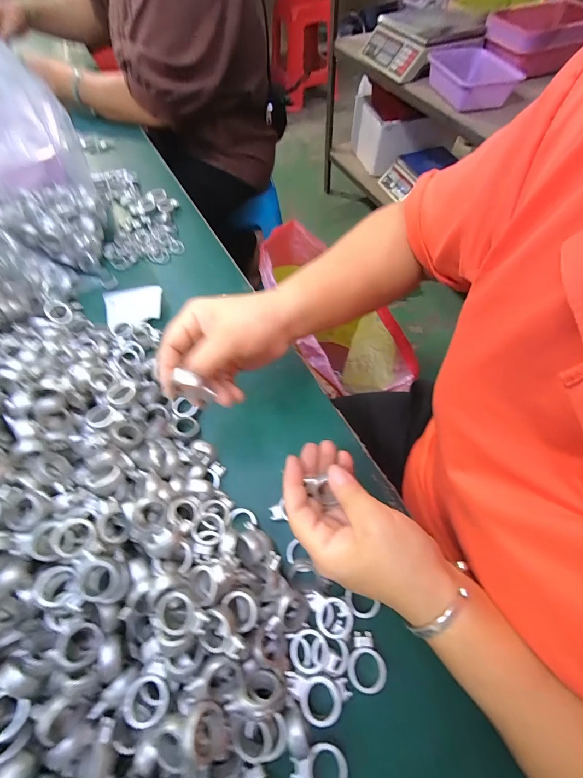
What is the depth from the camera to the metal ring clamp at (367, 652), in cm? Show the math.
Opposite edges: (367, 631), (367, 695)
True size parallel to the image plane ~ 4.6 cm
Apparent size = 695 - 631 = 64 px
Focal length ~ 330 px
Distance = focal length * true size / apparent size = 330 * 4.6 / 64 = 23.7 cm
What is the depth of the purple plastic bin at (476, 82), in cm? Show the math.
Opposite edges: (428, 77), (524, 77)
True size parallel to the image plane ~ 26.4 cm
Apparent size = 524 - 428 = 96 px
Distance = focal length * true size / apparent size = 330 * 26.4 / 96 = 90.8 cm
